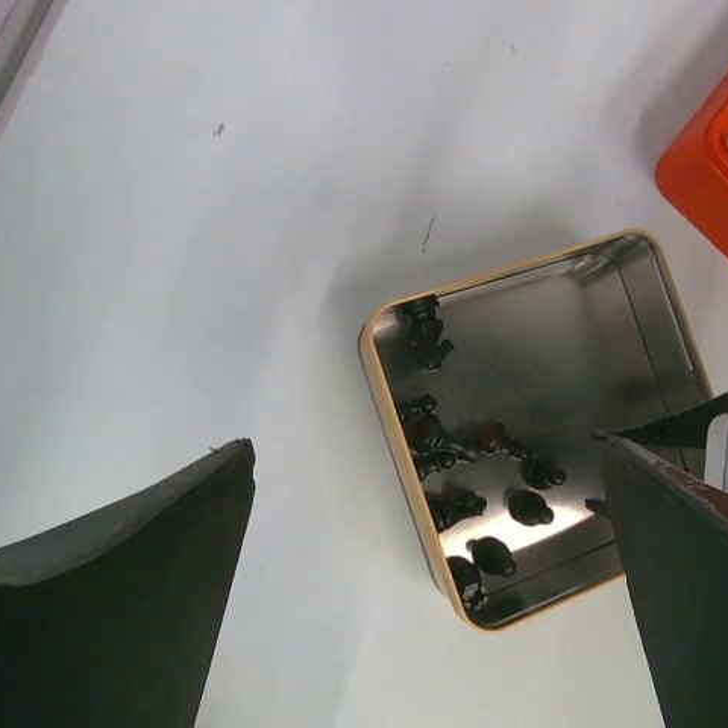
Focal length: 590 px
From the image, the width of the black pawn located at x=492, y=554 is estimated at 21mm.
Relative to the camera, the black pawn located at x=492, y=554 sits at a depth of 346mm.
